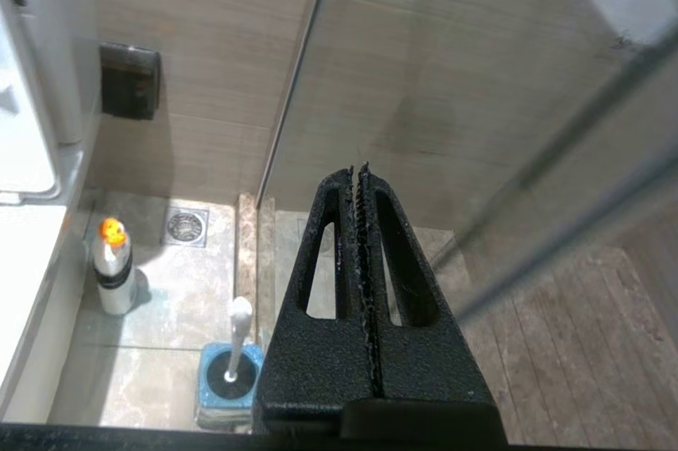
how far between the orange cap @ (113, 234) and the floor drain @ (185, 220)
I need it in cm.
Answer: about 36.5 cm
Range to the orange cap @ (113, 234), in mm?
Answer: about 709 mm
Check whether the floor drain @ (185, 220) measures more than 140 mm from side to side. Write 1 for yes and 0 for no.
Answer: 0
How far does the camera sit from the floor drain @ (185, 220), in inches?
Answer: about 42.2 in
